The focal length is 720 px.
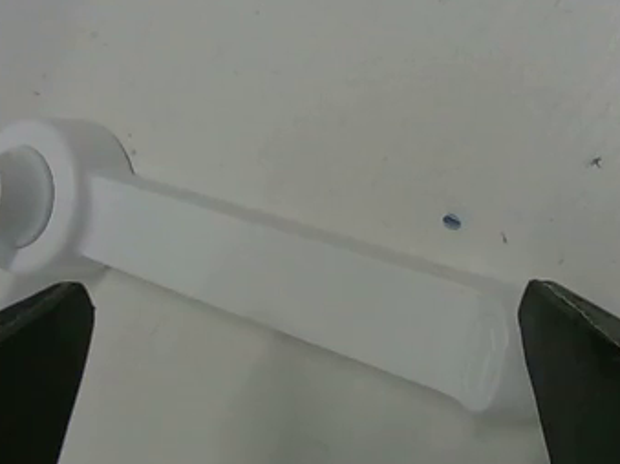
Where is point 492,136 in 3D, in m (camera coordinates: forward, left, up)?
(0.191, -0.049, 0.026)

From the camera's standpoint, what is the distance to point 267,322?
207 mm

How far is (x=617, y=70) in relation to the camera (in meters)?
0.175

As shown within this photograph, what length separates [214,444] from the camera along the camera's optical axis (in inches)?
9.42

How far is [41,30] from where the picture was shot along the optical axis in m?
0.283

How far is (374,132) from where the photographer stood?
0.209m

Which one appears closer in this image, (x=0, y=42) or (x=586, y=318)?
(x=586, y=318)

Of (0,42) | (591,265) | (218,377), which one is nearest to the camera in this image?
(591,265)

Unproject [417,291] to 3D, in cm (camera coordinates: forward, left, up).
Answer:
(18.4, -2.7, -1.5)

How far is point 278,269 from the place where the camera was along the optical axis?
205 mm

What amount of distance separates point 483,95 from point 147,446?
6.49 inches

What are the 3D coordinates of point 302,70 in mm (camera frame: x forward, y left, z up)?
(222, 2, 51)

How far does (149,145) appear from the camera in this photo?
25.4 cm

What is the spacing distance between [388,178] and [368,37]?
0.042 metres

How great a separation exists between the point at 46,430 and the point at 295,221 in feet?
0.361

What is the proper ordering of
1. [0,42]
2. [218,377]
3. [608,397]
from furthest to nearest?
[0,42] → [218,377] → [608,397]

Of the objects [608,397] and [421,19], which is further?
[421,19]

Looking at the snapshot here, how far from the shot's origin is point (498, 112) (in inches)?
7.49

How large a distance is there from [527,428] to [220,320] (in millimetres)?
103

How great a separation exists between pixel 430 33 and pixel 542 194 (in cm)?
5.5

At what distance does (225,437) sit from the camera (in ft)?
0.777
